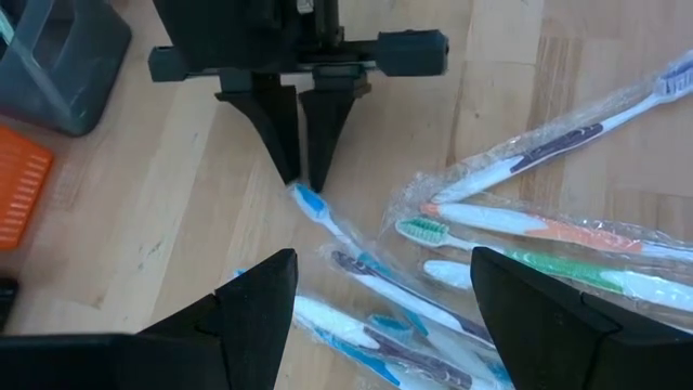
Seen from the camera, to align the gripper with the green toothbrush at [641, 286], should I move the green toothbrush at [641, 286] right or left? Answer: left
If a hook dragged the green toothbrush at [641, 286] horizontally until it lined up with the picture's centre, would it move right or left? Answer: left
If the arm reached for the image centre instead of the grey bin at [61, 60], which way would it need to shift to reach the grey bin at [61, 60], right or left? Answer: left
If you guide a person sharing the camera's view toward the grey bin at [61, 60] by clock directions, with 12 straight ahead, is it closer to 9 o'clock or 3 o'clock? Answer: 9 o'clock
